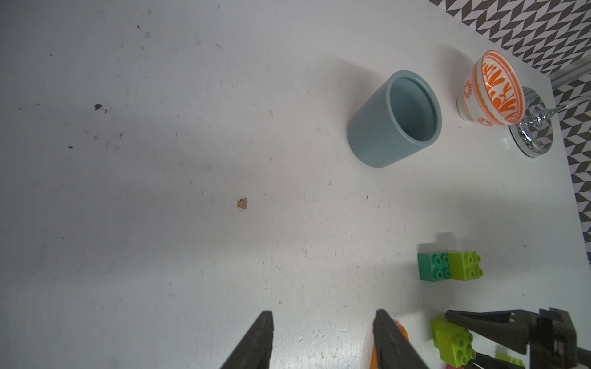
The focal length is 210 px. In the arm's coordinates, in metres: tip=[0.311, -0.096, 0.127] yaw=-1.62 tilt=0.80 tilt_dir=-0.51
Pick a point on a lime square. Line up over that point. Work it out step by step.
Lime square: at (454, 344)
Spot straight below the gripper: (264, 282)
Gap right in the image ≈ 0.206 m
Gap up in the image ≈ -0.069 m
Image right, in the arm's axes = (cos(yaw), sin(yaw)) = (cos(-1.62), sin(-1.62)) = (-0.049, -0.999)
Image up, in the arm's axes = (-sin(yaw), cos(yaw)) = (0.999, -0.049)
Move = gap right × image right + gap up × image up = 0.206 × (-0.049, -0.999) + (-0.069) × (0.999, -0.049) = (-0.079, -0.202) m
Goal = tip + move = (0.311, -0.096) + (-0.079, -0.202) = (0.232, -0.298) m
Distance to move = √((-0.079)² + (-0.202)²) = 0.217 m
Lined up before the move (within 0.02 m)? 0.217 ≥ 0.02, so no
